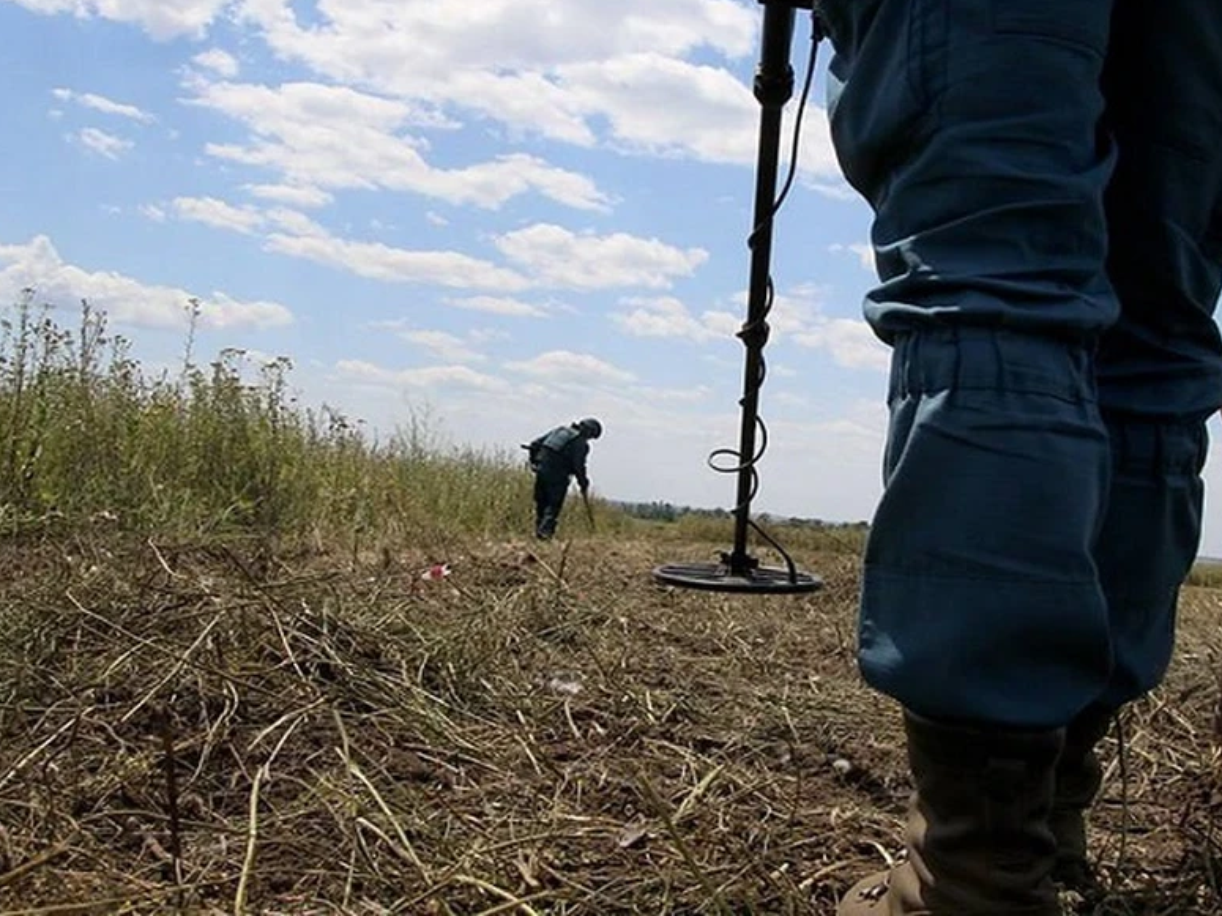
Does the rubber boot at (1077, 796) fall at a range of less than 0.74 meters from the camera? (yes/no) Answer: no
How much distance separates the camera from the spot at pixel (938, 640)? Measure in m. Answer: 1.30 meters
If I'm looking through this camera, how far away is the spot at pixel (1175, 249)? Measure in m. Answer: 1.51 meters
How much distance lies between the spot at pixel (1043, 495) and the rubber boot at (1077, 796), point to point? Measure in m. Answer: 0.40 meters
Please report the distance between the lens and the spot at pixel (1043, 495). Measure in m. Answer: 1.30 meters
Please tell me the depth of the spot at pixel (934, 621) as seen from the camera. Measure in m. Answer: 1.30 meters
